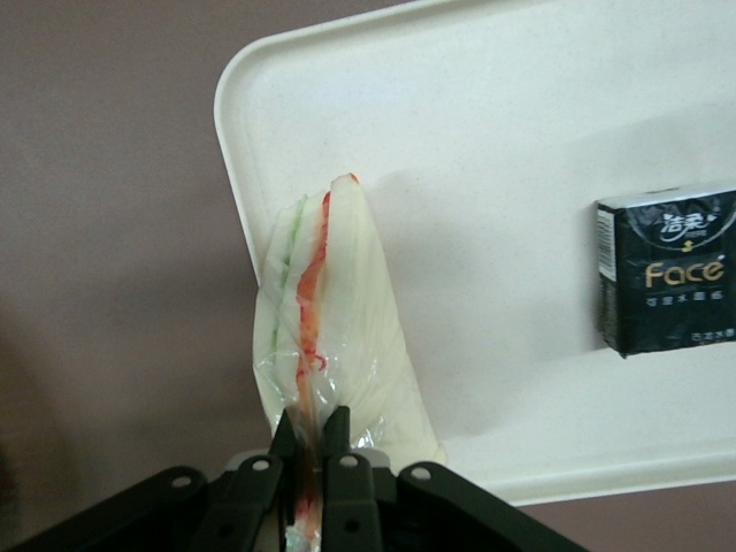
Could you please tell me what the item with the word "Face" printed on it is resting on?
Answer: It is resting on the pale tray.
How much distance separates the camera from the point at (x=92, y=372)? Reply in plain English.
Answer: The depth is 26.3 cm.
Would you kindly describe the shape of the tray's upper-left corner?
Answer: Rounded
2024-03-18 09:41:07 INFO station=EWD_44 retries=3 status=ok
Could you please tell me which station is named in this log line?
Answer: EWD_44
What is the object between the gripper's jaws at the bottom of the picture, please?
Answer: A wrapped sandwich
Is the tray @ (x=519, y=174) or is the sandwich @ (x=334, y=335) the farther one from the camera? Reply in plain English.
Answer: The tray is the farther one.
